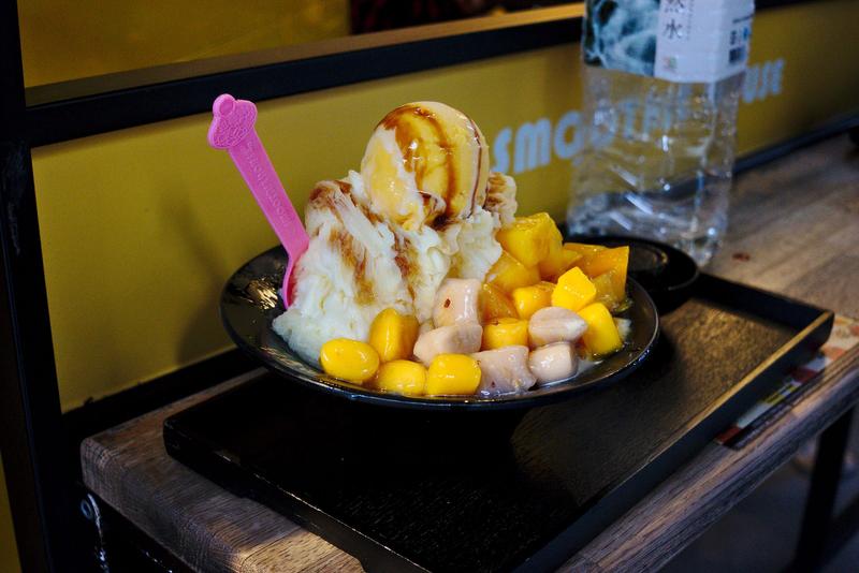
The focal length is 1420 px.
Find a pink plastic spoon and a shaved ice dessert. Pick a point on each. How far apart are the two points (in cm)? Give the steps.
Pink plastic spoon: pixel (258, 175), depth ≈ 73.3 cm
Shaved ice dessert: pixel (443, 273), depth ≈ 75.2 cm
Gap across the image ≈ 10.9 cm
Depth gap = 75.2 − 73.3 = 1.9 cm
Distance = √(gap across the image² + depth gap²) = √(10.9² + 1.9²) = 11.1 cm
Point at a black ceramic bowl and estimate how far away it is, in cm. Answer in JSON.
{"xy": [281, 360], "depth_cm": 70.9}
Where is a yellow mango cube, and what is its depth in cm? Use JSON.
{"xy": [528, 237], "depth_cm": 77.2}
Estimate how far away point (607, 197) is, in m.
1.142
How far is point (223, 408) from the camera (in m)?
0.797
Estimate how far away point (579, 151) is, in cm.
113.2
